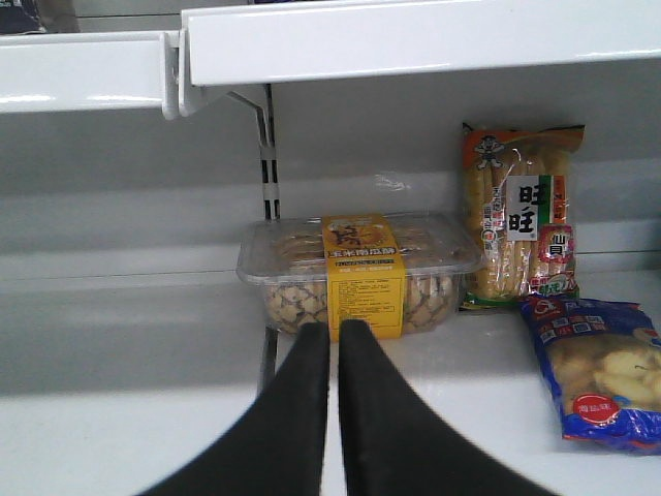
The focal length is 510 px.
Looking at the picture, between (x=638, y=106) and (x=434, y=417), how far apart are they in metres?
0.600

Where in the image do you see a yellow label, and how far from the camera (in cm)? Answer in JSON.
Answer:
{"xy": [362, 275], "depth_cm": 46.0}

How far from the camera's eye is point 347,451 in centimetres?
10.0

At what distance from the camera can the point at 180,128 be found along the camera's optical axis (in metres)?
0.562

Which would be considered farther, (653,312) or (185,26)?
(653,312)

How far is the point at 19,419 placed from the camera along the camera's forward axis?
428 mm

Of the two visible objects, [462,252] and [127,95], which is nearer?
[127,95]

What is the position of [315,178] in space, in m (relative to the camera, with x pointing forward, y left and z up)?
(0.585, 0.015, 0.063)

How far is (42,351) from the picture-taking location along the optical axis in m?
0.519

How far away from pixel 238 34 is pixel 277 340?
365 mm

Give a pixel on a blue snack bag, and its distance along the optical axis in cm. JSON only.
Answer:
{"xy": [603, 372], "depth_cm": 39.9}

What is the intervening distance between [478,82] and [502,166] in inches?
3.73

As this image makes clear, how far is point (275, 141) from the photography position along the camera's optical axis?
568mm

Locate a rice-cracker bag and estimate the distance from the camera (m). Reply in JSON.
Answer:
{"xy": [521, 212], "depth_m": 0.535}

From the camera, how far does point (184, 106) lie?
0.211 metres

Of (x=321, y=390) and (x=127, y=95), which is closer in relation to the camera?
(x=321, y=390)

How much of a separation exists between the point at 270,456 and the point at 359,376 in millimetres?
27

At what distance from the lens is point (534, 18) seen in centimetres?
20.4

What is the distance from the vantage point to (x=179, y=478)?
0.061m

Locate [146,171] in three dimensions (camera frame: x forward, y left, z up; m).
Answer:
(0.580, 0.206, 0.070)
